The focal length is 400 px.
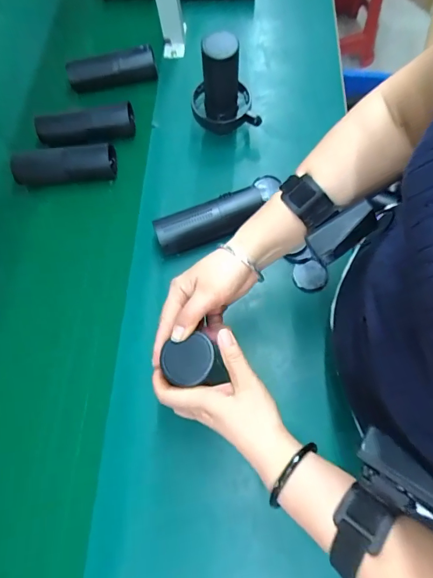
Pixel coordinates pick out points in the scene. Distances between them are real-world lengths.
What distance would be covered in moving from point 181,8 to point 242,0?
0.485 ft

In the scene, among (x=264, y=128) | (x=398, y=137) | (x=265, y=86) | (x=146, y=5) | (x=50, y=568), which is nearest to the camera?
(x=398, y=137)

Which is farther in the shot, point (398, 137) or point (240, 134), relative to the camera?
point (240, 134)

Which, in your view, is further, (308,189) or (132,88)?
(132,88)

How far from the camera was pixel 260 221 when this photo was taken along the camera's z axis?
0.40m

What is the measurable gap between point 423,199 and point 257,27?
2.425 ft

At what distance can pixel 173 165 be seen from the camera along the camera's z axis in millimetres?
735

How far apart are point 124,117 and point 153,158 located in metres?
0.09

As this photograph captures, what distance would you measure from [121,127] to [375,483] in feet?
2.09

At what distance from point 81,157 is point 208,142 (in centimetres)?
22.1

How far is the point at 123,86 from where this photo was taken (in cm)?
76.3

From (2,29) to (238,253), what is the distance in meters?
1.03

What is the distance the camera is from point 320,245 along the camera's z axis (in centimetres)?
37.1

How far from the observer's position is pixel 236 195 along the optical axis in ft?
1.91

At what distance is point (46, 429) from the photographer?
3.050ft

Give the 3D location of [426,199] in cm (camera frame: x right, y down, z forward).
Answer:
(11.7, -5.0, 21.8)

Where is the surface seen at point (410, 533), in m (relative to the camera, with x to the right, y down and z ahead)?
(0.133, 0.166, 0.288)

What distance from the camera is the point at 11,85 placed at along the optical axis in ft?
3.23

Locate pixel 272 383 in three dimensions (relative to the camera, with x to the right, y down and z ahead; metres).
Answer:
(0.076, 0.127, 0.555)

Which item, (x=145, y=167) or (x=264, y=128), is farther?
(x=145, y=167)

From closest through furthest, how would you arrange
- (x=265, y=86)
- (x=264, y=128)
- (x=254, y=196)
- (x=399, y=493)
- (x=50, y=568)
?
(x=399, y=493), (x=254, y=196), (x=264, y=128), (x=265, y=86), (x=50, y=568)

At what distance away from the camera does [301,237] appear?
0.40 metres

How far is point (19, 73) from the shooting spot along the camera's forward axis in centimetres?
97.4
